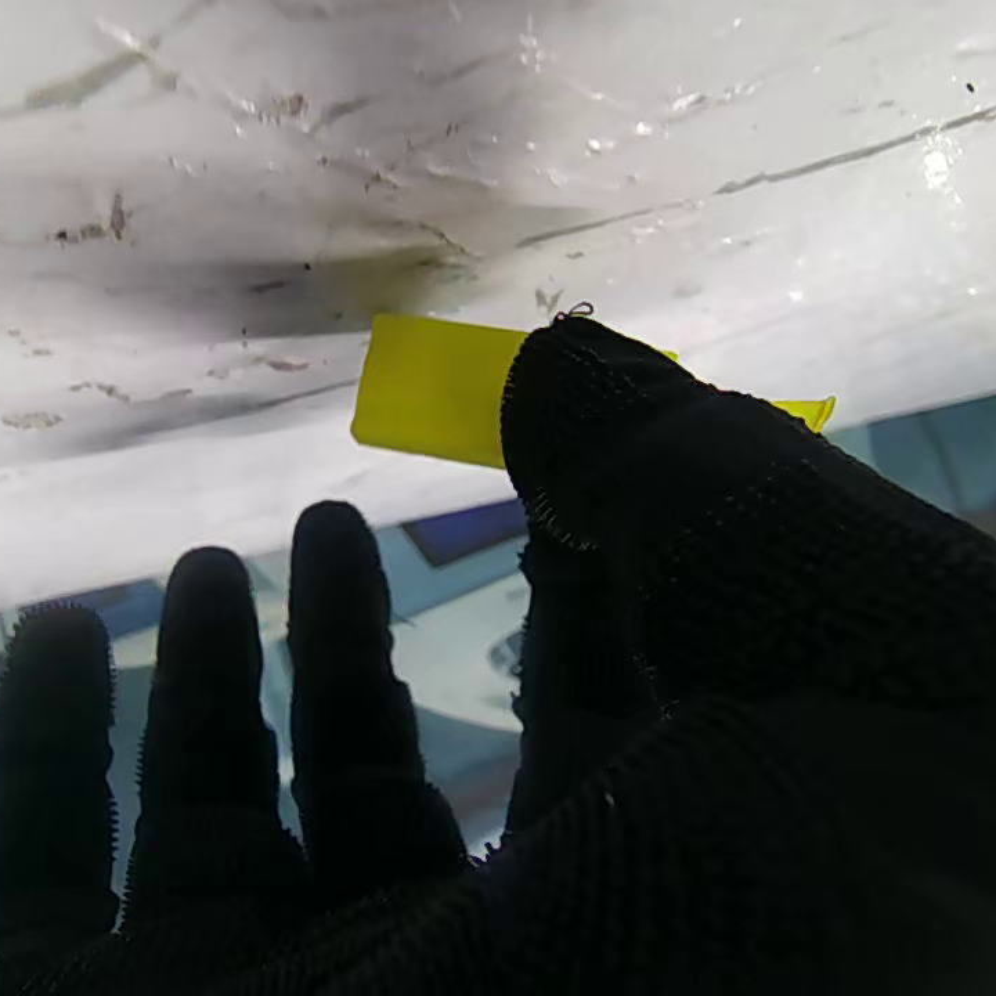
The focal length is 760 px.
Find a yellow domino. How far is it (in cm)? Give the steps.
Position in the image: (430, 392)
Opposite edges: (425, 454), (449, 322)
Span in pixels = sqrt((449 - 425)^2 + (454 - 322)^2) = 134 px
Physical span: about 2.0 cm
Depth = focal length * physical span / span in pixels = 760 * 2.0 / 134 = 11.3 cm
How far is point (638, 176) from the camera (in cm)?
9.6
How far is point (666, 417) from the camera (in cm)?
7.9
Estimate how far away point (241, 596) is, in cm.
14.2
